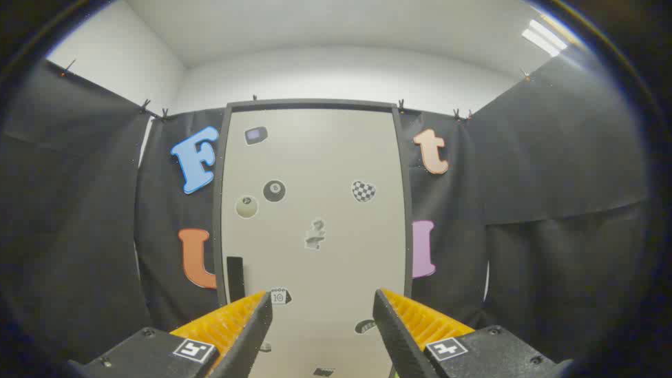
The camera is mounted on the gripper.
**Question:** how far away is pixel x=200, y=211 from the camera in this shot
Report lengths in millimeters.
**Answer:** 970 mm

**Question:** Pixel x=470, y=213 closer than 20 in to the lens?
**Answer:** no

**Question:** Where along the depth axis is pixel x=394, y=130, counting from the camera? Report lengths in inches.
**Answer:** 19.4 in

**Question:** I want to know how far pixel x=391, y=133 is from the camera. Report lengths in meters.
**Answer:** 0.489 m

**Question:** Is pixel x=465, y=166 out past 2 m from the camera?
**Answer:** no

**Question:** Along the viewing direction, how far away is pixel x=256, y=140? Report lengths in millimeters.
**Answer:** 446 mm

